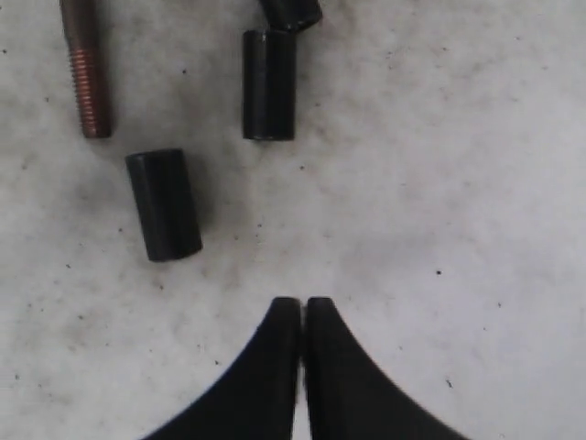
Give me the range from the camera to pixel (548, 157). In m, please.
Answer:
Estimated at 0.186 m.
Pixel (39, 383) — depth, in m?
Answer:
Close to 0.154 m.
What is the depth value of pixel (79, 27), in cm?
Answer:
That's 13.5 cm.
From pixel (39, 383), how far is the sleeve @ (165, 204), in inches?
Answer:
Around 3.0 in.
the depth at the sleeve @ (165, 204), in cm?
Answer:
Roughly 14.0 cm from the viewpoint.
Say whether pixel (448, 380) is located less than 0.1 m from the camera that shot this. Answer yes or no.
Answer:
no
